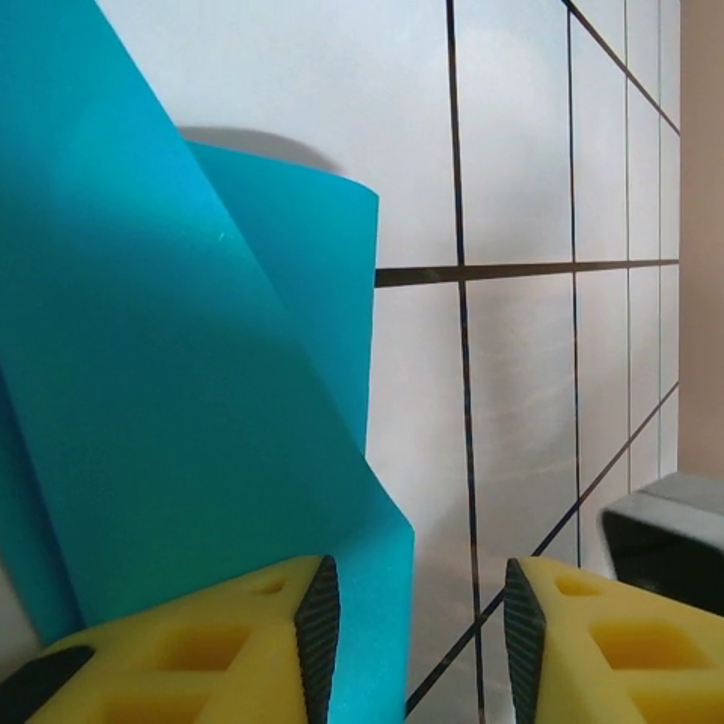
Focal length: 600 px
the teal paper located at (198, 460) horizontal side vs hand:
left
